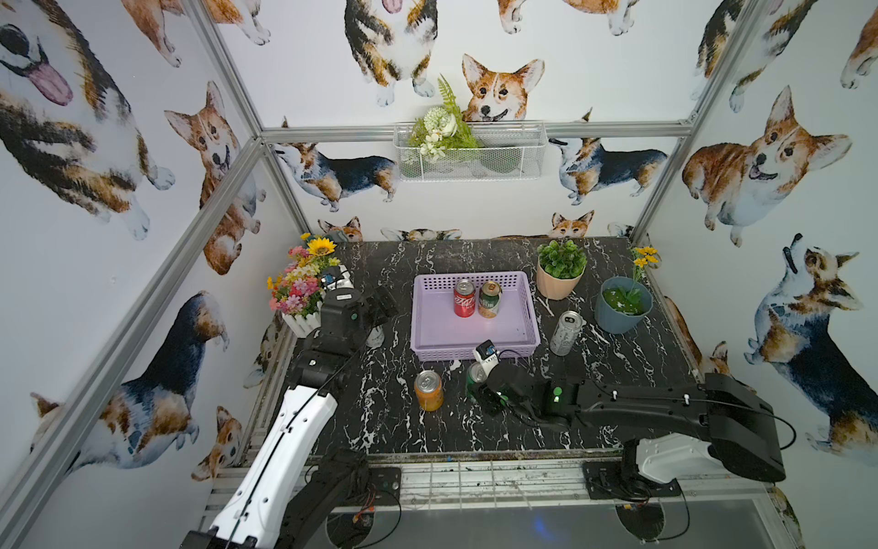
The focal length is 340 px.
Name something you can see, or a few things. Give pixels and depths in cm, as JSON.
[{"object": "green gold-top beer can", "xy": [489, 293], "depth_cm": 95.6}, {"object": "green plant in beige pot", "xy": [562, 265], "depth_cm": 98.4}, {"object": "white green artificial flower bunch", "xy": [430, 143], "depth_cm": 81.2}, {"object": "yellow flower blue-grey pot", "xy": [621, 301], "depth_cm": 98.1}]
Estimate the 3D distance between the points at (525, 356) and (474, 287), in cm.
23.6
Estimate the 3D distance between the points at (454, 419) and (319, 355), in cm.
44.3
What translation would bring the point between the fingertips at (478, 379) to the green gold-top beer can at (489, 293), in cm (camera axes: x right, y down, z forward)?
4.1, -19.3, 14.8
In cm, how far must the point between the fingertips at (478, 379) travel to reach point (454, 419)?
13.0
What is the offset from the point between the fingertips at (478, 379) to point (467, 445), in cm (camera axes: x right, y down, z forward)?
-2.6, 15.7, 0.2
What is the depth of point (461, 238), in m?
1.264
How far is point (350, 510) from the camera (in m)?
0.730
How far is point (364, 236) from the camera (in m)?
1.271
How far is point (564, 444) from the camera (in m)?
0.810
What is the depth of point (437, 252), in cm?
121.7
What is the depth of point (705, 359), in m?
0.955
